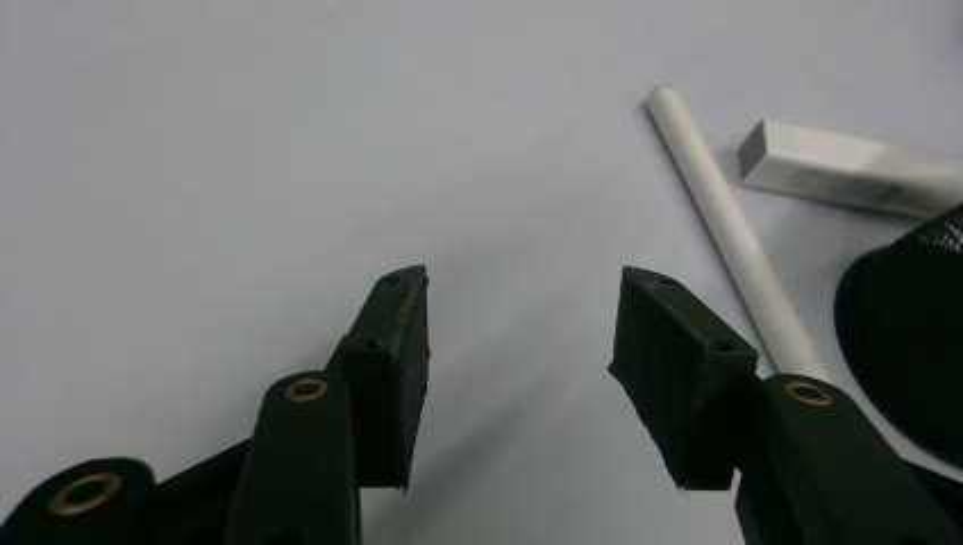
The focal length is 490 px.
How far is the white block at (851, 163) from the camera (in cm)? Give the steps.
True size ~ 2.5 cm
Edge pixels: (844, 204), (857, 137)
Apparent size = sqrt((857 - 844)**2 + (204 - 137)**2) = 68 px
Depth = focal length * true size / apparent size = 490 * 2.5 / 68 = 18.0 cm
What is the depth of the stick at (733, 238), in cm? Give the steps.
True size ~ 1.2 cm
Edge pixels: (719, 246), (751, 229)
Apparent size = sqrt((751 - 719)**2 + (246 - 229)**2) = 36 px
Depth = focal length * true size / apparent size = 490 * 1.2 / 36 = 16.3 cm
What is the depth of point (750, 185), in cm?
19.4
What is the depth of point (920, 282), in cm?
15.4
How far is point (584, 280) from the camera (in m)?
0.17
